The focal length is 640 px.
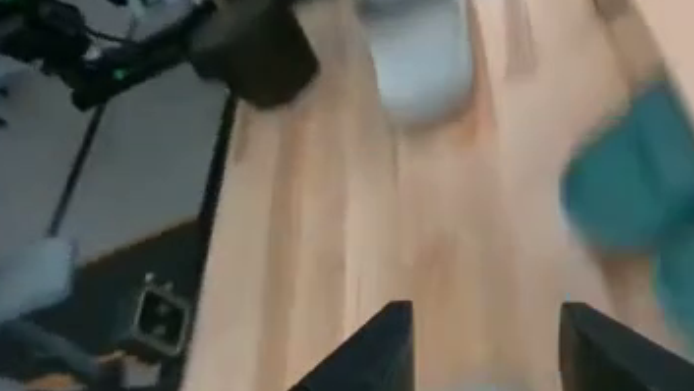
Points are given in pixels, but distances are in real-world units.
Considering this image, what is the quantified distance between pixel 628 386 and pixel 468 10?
0.56 meters

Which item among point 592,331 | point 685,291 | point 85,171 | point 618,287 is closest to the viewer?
point 592,331

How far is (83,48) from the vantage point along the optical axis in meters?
0.87

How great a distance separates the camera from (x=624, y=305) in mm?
343

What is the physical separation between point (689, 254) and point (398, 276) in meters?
0.20

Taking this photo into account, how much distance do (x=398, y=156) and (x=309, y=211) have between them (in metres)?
0.09

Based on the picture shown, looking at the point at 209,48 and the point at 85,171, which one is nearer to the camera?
the point at 209,48

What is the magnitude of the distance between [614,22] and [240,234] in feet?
1.16

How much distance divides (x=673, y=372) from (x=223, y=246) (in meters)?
0.52

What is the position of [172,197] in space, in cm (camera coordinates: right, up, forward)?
(-60.3, -1.0, 236.6)

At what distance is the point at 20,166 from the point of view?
10.439 ft

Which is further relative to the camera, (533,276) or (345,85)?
(345,85)

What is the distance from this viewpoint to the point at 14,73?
385.9 centimetres

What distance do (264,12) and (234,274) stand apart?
232 millimetres

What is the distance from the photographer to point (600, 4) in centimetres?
50.0

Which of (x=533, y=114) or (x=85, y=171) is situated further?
(x=85, y=171)

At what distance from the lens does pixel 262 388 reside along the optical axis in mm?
451

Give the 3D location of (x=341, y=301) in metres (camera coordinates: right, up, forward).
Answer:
(-0.003, -0.076, 0.462)

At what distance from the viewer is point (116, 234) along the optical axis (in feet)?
7.93

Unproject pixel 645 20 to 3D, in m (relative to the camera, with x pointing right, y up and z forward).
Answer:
(0.127, 0.075, 0.259)

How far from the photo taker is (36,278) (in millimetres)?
860

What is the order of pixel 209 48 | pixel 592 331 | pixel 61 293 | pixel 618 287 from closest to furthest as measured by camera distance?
pixel 592 331
pixel 618 287
pixel 209 48
pixel 61 293

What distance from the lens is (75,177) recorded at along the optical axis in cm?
284.9
